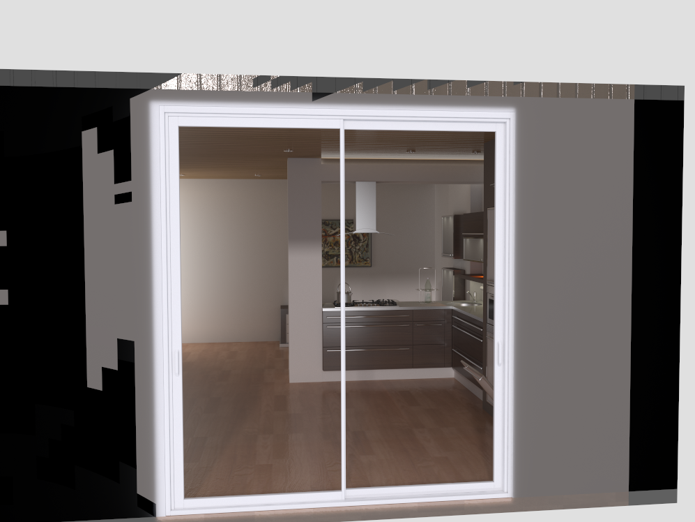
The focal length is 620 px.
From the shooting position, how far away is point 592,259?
4201 mm

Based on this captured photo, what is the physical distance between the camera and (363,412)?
246 inches

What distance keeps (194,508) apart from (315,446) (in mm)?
1425

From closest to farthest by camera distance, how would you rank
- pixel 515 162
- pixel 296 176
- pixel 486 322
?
pixel 515 162 → pixel 486 322 → pixel 296 176

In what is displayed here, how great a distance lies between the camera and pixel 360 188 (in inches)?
297

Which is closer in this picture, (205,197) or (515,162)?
(515,162)

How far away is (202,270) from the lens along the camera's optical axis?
33.4 feet

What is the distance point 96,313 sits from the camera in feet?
12.6

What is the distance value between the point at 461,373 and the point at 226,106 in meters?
4.56

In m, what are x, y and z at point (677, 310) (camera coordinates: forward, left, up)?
(4.29, -2.29, -0.35)

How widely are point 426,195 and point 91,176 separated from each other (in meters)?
7.37

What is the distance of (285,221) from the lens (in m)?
10.3

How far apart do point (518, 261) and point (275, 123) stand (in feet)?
6.07

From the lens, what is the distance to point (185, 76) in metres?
3.85

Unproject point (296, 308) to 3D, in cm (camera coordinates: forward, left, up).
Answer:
(745, 61, -57)

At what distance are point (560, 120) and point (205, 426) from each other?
13.3ft

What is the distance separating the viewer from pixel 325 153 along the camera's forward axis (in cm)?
700

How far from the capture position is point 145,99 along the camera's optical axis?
3.83 metres

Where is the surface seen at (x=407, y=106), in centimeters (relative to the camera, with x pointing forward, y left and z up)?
(401, -39, 100)

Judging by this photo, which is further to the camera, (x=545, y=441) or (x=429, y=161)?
(x=429, y=161)

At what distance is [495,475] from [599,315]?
4.29 feet

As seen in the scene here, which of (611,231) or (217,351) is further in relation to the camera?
(217,351)

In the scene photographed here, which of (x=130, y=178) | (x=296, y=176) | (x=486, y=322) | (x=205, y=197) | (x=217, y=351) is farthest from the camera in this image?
(x=205, y=197)
